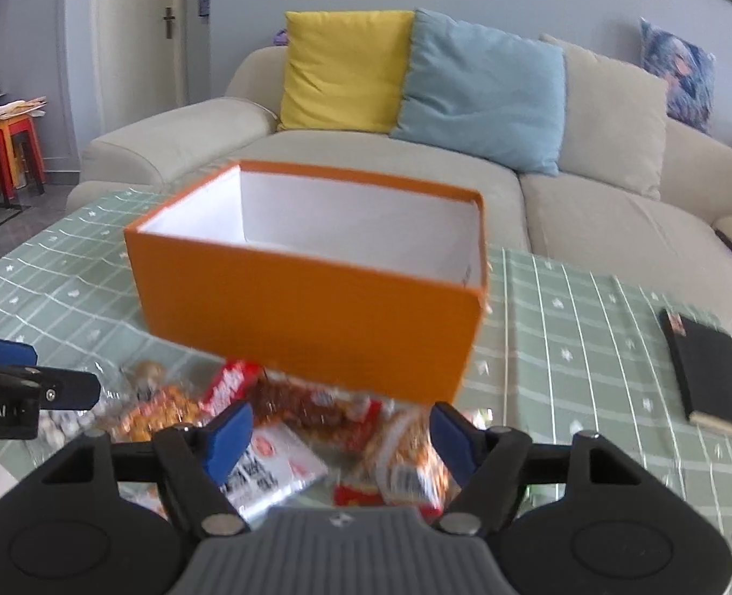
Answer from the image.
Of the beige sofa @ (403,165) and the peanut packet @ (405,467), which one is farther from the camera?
beige sofa
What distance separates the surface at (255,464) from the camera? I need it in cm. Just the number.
24.9
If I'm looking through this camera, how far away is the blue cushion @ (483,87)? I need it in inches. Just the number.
35.0
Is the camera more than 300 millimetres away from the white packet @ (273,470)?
no
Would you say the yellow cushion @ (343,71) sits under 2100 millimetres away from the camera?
yes
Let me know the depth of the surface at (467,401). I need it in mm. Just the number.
324
